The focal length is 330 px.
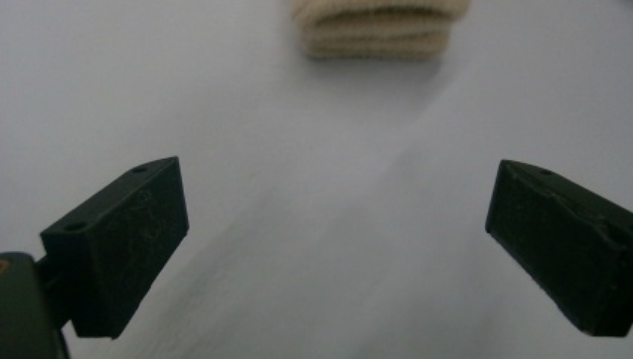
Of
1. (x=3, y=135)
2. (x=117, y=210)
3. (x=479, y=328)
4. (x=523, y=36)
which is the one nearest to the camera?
(x=117, y=210)

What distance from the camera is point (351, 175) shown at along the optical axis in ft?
0.46

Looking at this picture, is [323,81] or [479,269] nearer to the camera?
[479,269]

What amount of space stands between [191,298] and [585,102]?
203 millimetres

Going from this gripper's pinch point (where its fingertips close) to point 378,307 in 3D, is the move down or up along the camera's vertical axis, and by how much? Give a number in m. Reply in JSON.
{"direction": "down", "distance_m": 0.045}

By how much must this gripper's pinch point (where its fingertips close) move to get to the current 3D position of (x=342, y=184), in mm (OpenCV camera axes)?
(1, 0, 26)

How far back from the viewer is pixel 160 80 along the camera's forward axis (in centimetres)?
15.4

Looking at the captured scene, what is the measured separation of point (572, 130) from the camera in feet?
0.51

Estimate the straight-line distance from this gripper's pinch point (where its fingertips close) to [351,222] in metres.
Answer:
0.03

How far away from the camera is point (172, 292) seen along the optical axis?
11.7 centimetres

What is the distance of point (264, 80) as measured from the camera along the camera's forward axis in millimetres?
157

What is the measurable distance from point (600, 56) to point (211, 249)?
8.75 inches

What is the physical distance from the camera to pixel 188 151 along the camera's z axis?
14.0cm

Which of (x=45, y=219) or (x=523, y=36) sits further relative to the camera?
(x=523, y=36)

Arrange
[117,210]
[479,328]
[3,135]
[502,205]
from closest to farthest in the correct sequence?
[117,210]
[502,205]
[479,328]
[3,135]

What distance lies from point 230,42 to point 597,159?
7.30 inches

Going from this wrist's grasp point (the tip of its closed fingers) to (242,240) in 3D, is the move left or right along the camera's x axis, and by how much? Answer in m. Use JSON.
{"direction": "left", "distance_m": 0.039}

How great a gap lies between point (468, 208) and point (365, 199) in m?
0.04

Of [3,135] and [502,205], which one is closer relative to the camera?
[502,205]

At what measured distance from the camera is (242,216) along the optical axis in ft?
0.43

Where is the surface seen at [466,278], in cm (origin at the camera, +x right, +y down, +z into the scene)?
(5.8, 3.8, 12.5)

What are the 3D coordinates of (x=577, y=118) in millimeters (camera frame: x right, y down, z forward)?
(127, -30, 157)

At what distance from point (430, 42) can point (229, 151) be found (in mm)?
106

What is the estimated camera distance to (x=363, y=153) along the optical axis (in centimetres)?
14.4

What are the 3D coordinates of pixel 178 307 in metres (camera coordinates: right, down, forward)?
(-0.049, 0.046, 0.115)

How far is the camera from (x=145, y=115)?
145 millimetres
